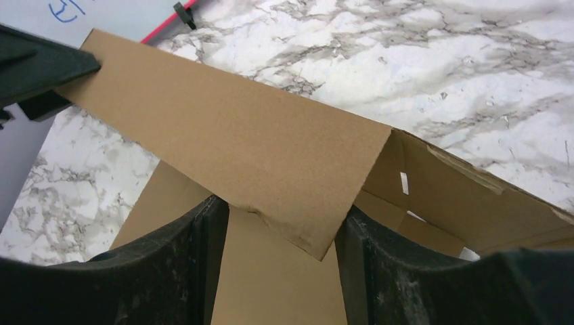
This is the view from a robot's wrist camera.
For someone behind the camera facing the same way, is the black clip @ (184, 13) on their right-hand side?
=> no
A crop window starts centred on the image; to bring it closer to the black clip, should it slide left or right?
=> left
